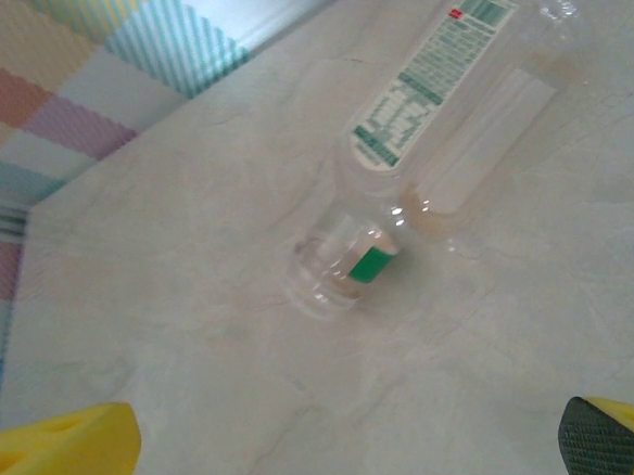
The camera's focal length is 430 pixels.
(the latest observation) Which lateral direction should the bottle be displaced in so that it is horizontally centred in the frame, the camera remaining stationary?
Left
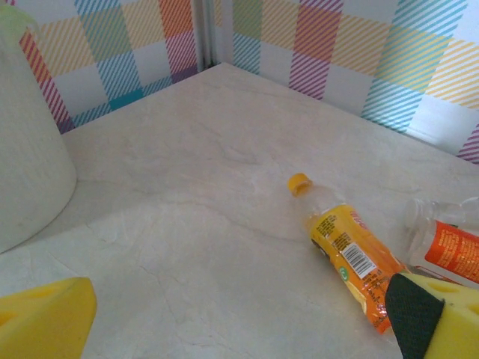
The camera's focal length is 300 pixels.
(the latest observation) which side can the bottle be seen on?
Right
